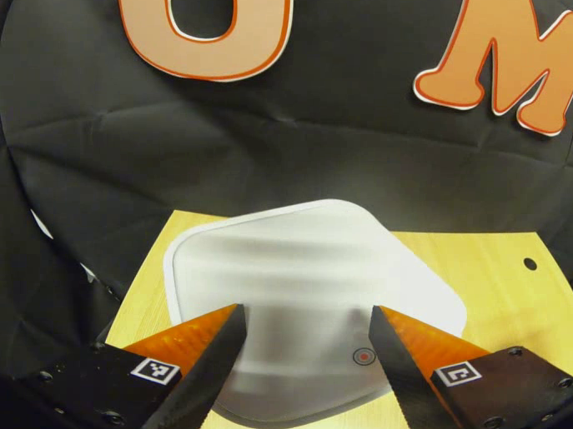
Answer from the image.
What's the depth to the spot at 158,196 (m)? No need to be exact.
Approximately 0.56 meters
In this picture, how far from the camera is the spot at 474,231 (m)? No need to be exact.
Approximately 0.61 meters
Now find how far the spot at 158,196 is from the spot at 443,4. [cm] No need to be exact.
Approximately 67 centimeters
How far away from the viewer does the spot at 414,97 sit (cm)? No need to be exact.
Approximately 32 centimeters
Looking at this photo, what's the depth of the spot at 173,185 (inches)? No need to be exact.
Approximately 21 inches
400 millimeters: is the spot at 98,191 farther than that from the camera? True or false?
True
